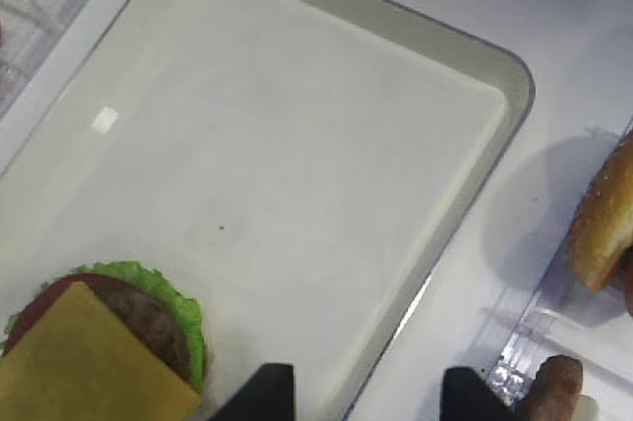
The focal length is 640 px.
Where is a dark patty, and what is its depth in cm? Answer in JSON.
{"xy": [145, 316], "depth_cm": 32.8}
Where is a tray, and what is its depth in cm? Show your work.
Location: (280, 138)
Endpoints: (15, 161), (367, 372)
Size in the image = √((367 - 15)² + (372 - 161)²) = 410 px
Actual size ≈ 24.4 cm
Distance = focal length · actual size / size in the image = 640 · 24.4 / 410 = 38.1 cm
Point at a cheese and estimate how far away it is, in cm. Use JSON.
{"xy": [80, 405], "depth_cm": 31.4}
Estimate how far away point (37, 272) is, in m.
0.39
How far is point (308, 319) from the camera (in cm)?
35.6
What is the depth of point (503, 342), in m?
0.34
